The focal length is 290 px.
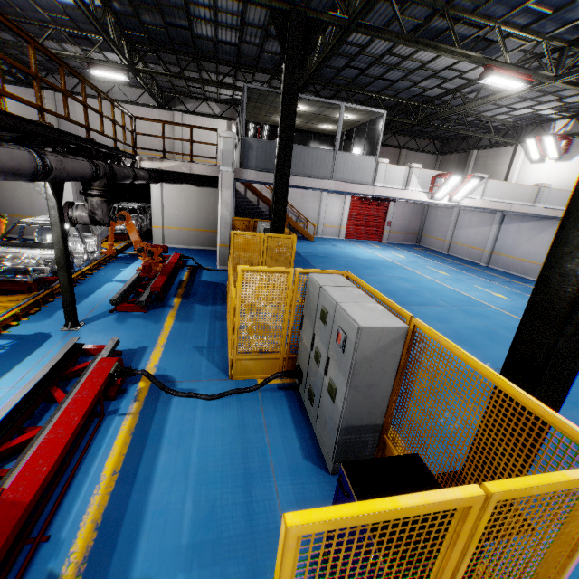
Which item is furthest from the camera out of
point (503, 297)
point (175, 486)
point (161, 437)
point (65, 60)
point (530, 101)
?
point (65, 60)

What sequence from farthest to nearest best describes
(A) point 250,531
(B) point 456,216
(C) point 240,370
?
1. (B) point 456,216
2. (C) point 240,370
3. (A) point 250,531

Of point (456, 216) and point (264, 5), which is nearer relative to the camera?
point (264, 5)

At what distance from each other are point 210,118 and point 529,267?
2370 centimetres

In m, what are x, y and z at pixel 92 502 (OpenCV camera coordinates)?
(-2.19, 2.38, 3.23)

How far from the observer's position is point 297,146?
12.1m

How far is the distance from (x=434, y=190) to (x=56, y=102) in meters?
24.1

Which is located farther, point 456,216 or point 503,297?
point 456,216

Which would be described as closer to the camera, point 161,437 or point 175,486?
point 175,486

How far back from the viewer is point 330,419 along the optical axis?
3852 mm

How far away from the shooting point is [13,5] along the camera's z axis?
11133 millimetres

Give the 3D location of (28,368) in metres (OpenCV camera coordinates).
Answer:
(-4.70, 1.42, 5.21)

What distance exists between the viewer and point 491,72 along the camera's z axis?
9148 mm

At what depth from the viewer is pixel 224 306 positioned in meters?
8.85

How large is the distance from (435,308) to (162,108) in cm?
2137

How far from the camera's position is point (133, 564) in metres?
2.76

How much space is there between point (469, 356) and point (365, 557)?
1826mm

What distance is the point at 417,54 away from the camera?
37.7 feet

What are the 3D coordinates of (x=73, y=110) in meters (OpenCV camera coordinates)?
(-14.43, -11.95, 19.36)

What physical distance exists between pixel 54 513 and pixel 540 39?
1613 centimetres

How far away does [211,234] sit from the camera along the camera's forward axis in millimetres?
15961

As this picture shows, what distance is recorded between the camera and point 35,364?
17.6 ft

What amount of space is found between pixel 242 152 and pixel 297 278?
8.73 meters
